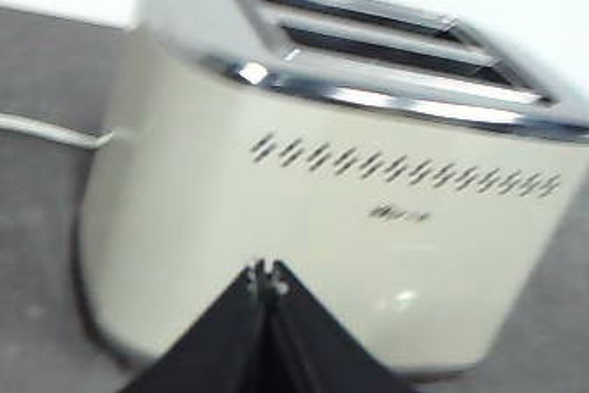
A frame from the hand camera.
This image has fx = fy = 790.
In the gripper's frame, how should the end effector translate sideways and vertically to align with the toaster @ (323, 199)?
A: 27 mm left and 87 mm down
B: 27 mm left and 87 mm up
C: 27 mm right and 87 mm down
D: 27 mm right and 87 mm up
C
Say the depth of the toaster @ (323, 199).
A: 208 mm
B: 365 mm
B
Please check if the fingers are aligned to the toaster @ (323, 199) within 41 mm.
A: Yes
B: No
B
